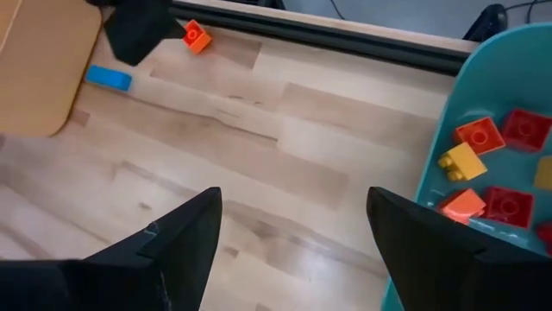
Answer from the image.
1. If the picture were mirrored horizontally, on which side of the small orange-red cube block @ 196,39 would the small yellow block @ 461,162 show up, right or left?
left
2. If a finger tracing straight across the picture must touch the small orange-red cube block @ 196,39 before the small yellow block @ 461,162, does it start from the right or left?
left
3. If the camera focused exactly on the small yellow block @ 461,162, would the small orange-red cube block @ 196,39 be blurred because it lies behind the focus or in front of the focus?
behind the focus
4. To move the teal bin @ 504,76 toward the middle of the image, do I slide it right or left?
left
